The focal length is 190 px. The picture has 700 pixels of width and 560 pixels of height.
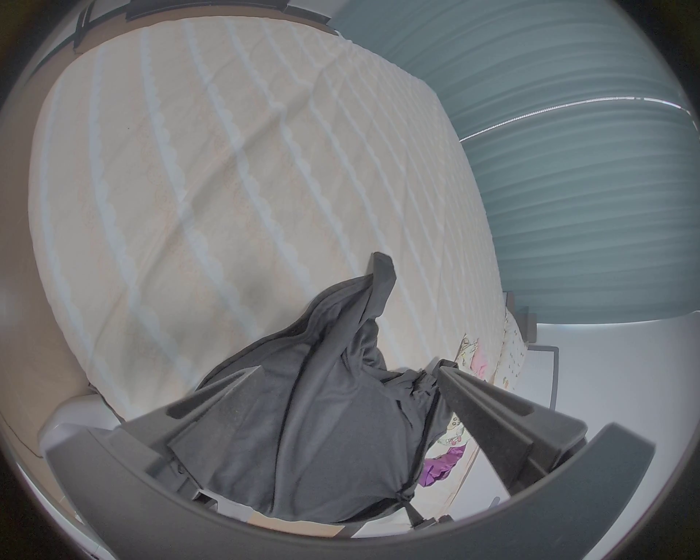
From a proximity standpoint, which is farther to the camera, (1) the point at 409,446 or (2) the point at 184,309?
(1) the point at 409,446

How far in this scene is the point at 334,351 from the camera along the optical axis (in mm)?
213

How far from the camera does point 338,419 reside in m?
0.224

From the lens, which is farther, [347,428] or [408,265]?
[408,265]

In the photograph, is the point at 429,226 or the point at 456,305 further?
the point at 456,305

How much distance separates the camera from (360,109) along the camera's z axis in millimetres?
301

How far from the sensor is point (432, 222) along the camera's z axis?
426mm

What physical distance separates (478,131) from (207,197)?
5.123 ft

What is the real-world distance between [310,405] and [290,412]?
0.025 meters

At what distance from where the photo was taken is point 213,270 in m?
0.155

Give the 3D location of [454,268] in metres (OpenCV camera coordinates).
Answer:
(0.298, -0.030, 0.495)

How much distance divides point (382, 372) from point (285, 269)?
20.9cm

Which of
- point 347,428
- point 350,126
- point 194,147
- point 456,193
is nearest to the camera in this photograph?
point 194,147

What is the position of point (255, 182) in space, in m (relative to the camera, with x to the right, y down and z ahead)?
(-0.102, -0.106, 0.181)

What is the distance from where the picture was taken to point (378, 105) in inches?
13.59

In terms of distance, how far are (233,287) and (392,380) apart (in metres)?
0.271

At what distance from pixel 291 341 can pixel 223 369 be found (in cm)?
7.3

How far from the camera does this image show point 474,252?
0.663 meters

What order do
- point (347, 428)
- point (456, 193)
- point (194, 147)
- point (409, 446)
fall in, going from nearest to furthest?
point (194, 147) → point (347, 428) → point (409, 446) → point (456, 193)

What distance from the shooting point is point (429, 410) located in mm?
375

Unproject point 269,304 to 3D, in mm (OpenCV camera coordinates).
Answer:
(-82, 26, 187)

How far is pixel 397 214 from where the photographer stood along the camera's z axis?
0.337 m

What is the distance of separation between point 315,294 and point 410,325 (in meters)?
0.208
